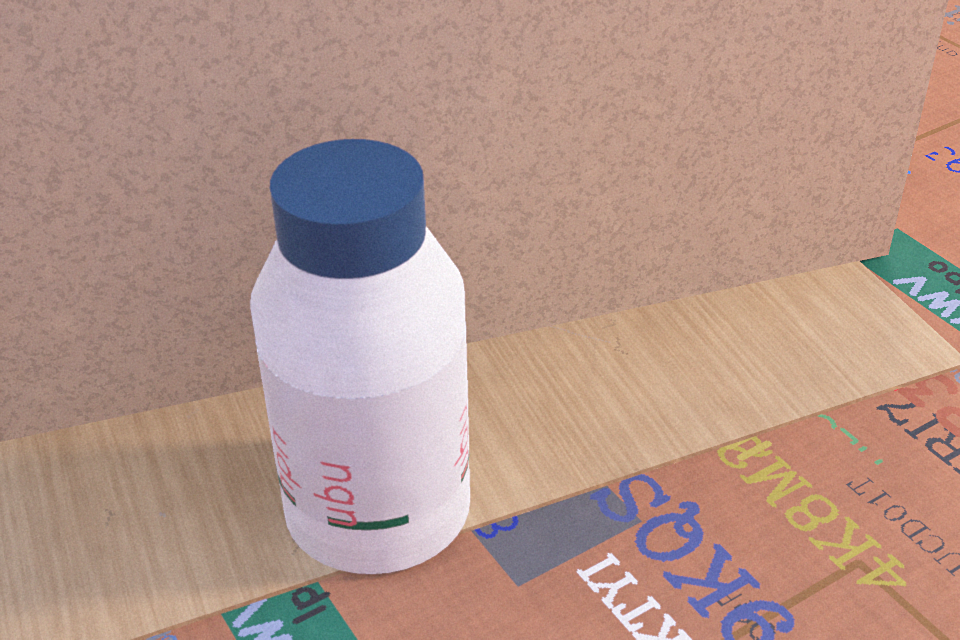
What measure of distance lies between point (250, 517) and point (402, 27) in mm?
120

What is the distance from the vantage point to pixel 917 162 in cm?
42.4

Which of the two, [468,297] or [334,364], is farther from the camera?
[468,297]

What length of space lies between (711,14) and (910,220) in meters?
0.124

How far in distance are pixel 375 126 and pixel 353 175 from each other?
0.177 ft

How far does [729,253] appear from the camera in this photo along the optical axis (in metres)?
0.363

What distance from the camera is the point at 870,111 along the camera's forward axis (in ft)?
1.137

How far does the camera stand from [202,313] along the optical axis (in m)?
0.322

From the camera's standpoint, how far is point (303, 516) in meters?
0.289

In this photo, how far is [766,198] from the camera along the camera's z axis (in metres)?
0.355

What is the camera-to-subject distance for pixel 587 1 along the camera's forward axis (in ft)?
0.983

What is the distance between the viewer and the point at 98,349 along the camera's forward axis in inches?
12.56

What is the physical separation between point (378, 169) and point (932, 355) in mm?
175

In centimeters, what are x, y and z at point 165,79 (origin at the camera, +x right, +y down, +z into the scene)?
(-6.8, -5.2, 28.0)

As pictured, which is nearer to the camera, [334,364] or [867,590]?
[334,364]

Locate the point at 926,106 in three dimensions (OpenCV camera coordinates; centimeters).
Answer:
(15.7, -7.5, 45.1)
